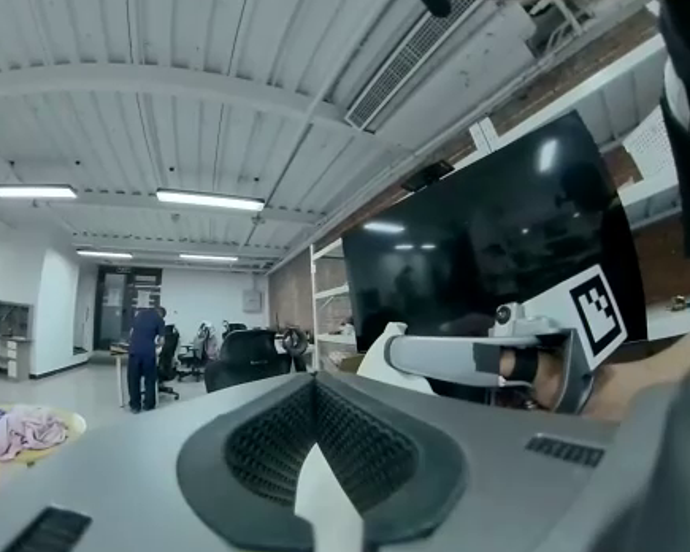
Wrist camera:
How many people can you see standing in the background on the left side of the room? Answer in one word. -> One
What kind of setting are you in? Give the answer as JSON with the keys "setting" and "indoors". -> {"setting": "office or workshop space", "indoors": true}
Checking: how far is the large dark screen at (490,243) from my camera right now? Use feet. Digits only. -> 2.6
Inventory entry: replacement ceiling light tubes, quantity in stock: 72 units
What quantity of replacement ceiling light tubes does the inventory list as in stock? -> The inventory lists 72 units in stock.
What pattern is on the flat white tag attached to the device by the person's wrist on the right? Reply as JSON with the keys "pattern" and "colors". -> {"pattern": "blocky square fiducial marker", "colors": ["black", "white"]}
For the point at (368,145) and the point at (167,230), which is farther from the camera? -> point at (167,230)
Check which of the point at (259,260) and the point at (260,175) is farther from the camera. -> point at (259,260)
